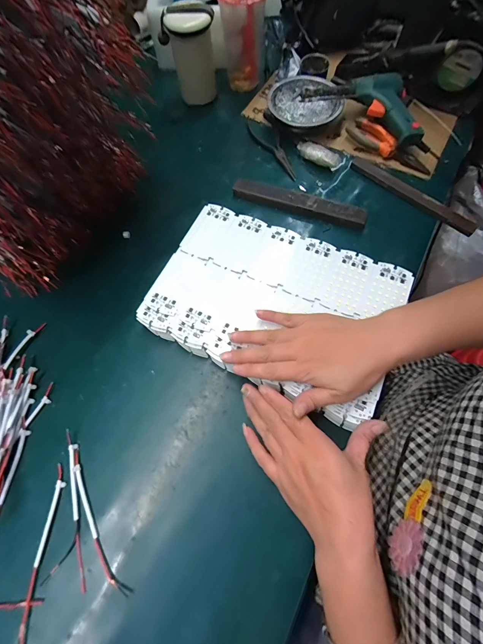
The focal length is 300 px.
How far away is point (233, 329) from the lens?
0.365 meters

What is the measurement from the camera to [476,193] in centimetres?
67.4

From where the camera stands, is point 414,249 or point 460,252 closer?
point 414,249

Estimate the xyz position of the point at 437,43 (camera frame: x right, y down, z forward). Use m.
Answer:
(0.304, -0.432, 0.468)

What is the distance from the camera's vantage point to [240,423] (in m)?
0.349

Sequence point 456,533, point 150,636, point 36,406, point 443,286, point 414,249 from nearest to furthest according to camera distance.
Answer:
point 456,533
point 150,636
point 36,406
point 414,249
point 443,286

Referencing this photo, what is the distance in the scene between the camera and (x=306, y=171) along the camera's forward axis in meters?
0.518

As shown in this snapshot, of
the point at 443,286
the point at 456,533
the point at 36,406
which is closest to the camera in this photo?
the point at 456,533

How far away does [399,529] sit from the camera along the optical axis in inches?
9.86

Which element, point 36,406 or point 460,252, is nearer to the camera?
point 36,406

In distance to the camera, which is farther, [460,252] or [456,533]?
[460,252]

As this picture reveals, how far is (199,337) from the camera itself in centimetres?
36.3

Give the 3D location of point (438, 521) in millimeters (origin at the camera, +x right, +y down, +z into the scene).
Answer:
(147, 149, 225)

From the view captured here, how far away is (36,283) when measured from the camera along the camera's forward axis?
0.421 m

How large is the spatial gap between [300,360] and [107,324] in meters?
0.263

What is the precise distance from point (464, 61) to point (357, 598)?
0.728m

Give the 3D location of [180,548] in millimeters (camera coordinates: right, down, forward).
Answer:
(-62, 230, 306)

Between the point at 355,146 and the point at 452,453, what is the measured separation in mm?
497

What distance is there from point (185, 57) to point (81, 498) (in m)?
0.669

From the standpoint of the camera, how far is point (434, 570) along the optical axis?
0.205 m

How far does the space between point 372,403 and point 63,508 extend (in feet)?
1.136

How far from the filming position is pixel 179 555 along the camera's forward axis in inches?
11.96

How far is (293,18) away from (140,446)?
78.3 centimetres
